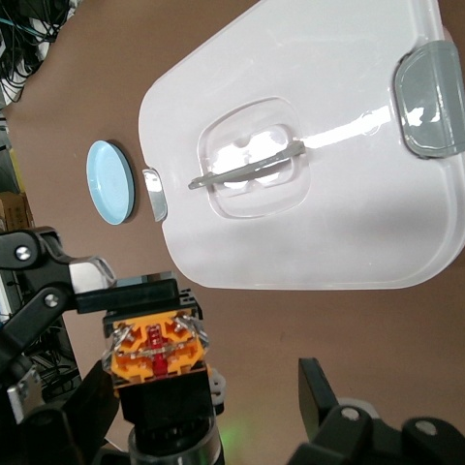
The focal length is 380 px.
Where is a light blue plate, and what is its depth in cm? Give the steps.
Location: (109, 174)
Edges: (105, 142), (117, 224)
Size in pixels = √((117 − 105)² + (224 − 142)²) = 83 px
True size ≈ 18.2 cm
Depth = focal length × true size / size in pixels = 380 × 18.2 / 83 = 83.3 cm
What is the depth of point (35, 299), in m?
0.12
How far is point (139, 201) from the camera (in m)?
0.78
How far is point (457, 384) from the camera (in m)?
0.40
